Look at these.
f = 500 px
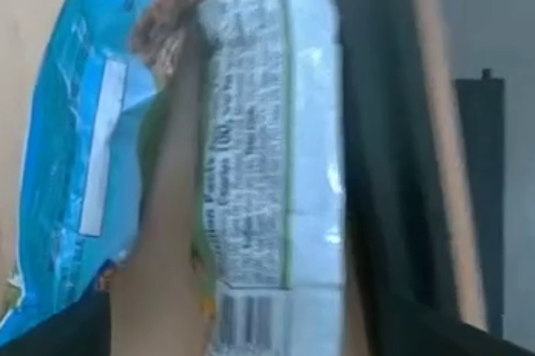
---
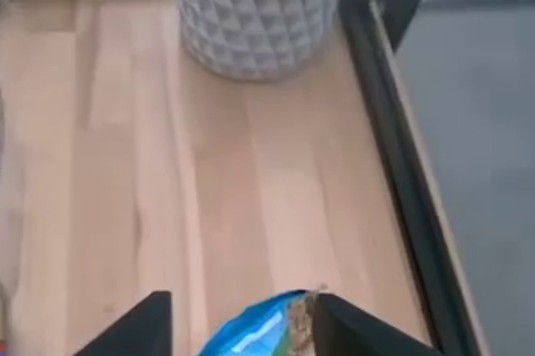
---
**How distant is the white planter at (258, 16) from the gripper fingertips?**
~0.314 m

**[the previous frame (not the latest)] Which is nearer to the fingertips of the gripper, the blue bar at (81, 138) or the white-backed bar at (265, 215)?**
the white-backed bar

